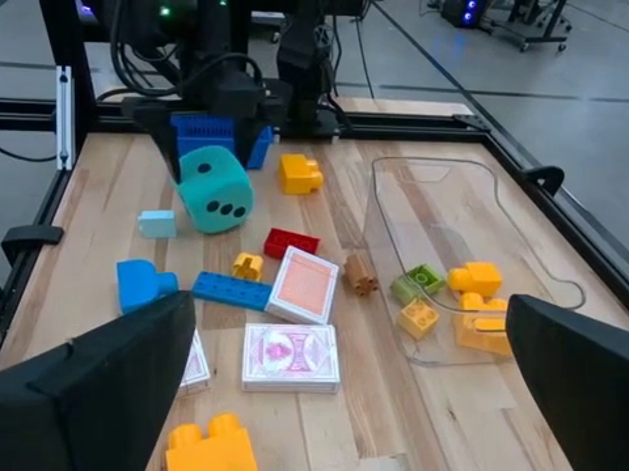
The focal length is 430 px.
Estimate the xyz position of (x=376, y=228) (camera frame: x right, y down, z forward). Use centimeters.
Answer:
(7.5, -0.9, 51.7)

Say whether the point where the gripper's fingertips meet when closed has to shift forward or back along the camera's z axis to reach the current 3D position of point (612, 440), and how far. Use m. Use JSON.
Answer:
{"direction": "back", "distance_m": 0.034}

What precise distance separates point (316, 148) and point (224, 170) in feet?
0.867

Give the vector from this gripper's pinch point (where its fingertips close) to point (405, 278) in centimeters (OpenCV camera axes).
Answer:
(7.9, 2.3, 31.0)

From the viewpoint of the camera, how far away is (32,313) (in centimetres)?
43.2

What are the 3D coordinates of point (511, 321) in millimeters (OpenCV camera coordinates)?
(50, 22, 107)

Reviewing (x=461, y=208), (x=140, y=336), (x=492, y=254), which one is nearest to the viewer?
(x=140, y=336)

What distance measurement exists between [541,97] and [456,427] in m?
3.983

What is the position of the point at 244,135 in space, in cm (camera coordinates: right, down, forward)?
(-8.7, -12.4, 53.1)

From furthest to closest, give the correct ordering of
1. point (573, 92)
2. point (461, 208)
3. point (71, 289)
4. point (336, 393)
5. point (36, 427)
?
point (573, 92) → point (461, 208) → point (71, 289) → point (336, 393) → point (36, 427)

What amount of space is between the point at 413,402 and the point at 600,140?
138.82 inches

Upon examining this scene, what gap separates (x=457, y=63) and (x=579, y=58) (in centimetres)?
168.4

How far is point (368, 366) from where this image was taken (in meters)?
0.439

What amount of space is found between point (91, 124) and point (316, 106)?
0.374 meters

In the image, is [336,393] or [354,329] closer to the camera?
[336,393]

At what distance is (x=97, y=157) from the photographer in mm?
649

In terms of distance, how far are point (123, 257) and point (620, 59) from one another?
587.3 cm

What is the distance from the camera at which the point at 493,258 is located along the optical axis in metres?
0.595

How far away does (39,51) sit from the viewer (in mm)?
3059

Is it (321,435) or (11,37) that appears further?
(11,37)

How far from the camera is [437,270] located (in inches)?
22.10

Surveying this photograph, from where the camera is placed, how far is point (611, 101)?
3.789 metres

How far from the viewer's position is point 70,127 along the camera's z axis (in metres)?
0.619

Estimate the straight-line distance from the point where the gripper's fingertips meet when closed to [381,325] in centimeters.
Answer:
38.7

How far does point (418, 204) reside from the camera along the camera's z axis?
666 mm

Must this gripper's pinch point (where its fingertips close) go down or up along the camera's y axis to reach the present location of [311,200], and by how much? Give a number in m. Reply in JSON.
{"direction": "up", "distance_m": 0.070}
